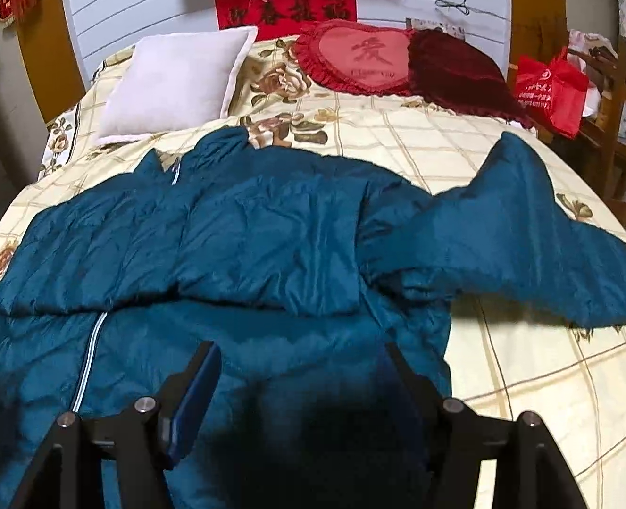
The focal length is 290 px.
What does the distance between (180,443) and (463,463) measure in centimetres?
7.5

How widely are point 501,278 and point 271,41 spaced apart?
1.004 metres

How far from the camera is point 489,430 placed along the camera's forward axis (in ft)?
0.199

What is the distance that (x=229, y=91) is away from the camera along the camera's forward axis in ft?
2.115

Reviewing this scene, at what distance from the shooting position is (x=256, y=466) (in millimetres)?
124

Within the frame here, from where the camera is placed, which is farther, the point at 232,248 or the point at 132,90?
the point at 132,90

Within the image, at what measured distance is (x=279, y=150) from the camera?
0.354m

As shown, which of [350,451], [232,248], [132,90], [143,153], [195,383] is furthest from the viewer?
[132,90]

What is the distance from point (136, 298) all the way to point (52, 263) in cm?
15.4

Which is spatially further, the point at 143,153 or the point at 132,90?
the point at 132,90

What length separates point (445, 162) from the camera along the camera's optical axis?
1.294 feet

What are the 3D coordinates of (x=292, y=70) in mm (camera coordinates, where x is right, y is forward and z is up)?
(-57, 802, 601)

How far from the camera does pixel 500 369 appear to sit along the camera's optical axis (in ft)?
0.564

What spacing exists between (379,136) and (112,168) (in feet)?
1.750

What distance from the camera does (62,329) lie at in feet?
0.624

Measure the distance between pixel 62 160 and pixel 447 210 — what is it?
107.4 centimetres

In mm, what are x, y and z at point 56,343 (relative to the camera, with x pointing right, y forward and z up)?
(-237, 179, -79)

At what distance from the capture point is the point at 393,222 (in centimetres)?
23.6

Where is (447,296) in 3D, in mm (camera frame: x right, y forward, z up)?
(85, 166, -25)

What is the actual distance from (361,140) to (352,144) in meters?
0.022

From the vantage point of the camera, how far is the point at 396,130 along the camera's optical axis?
19.05 inches

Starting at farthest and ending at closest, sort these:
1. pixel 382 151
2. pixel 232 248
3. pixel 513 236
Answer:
pixel 382 151 > pixel 232 248 > pixel 513 236
